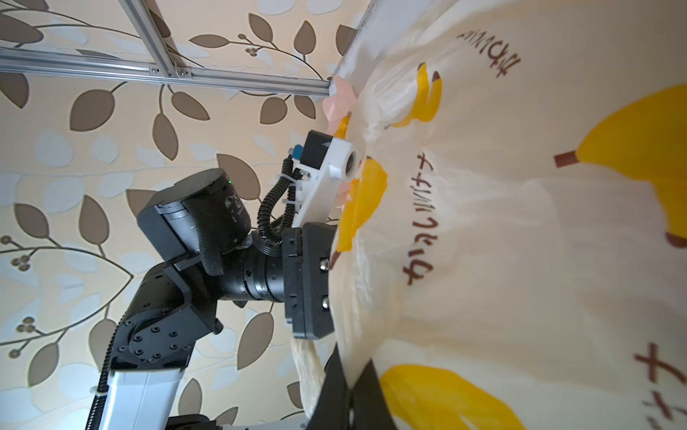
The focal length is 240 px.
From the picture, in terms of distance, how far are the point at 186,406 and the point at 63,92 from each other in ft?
2.663

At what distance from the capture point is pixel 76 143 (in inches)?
23.64

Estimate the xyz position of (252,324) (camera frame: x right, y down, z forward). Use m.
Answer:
(-0.284, 0.319, 0.725)

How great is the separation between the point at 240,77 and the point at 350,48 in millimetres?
343

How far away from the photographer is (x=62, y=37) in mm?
525

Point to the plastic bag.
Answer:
(520, 223)

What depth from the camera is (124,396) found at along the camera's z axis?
0.715 ft

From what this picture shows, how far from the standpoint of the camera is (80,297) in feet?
1.903

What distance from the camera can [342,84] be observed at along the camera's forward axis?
51.2cm

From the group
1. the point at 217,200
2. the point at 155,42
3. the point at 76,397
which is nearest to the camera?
the point at 217,200

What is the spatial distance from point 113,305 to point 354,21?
878mm

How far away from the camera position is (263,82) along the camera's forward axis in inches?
29.51

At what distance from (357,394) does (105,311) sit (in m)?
0.820

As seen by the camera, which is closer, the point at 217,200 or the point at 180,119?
the point at 217,200

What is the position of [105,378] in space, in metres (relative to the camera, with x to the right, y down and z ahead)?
(-0.220, 0.142, 0.218)

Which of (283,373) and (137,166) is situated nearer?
(137,166)

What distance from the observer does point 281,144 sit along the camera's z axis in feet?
2.599

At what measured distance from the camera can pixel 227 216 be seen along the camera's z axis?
0.226 meters
